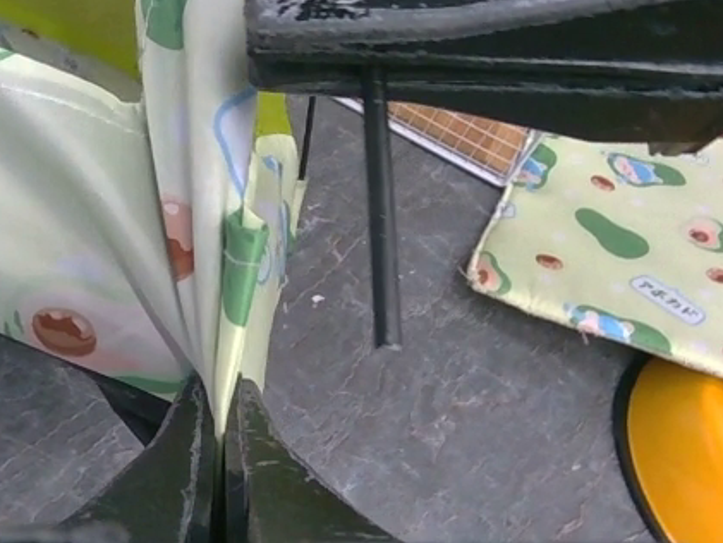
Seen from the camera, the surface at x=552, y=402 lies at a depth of 18.8 inches.
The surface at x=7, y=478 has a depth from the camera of 12.6 inches.
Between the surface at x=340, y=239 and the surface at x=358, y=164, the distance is 3.0 inches.
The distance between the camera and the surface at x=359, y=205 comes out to 20.5 inches.
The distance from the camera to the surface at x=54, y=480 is 12.9 inches.
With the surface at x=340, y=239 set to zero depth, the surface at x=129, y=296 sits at -14.0 inches.
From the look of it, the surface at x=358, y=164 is 21.5 inches from the camera.
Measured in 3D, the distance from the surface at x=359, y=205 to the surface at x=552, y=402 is 7.0 inches.
